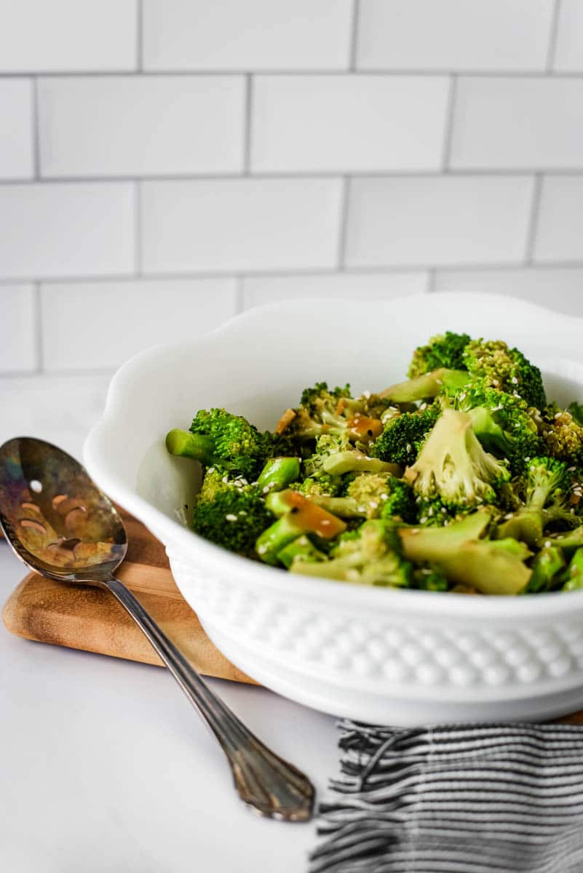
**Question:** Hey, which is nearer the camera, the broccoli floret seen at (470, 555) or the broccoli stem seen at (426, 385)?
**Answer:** The broccoli floret.

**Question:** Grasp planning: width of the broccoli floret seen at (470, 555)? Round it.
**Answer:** 1in.

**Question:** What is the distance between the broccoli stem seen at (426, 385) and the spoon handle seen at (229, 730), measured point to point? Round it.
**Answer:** 9in.

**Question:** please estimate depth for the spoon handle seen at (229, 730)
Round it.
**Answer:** 23in.

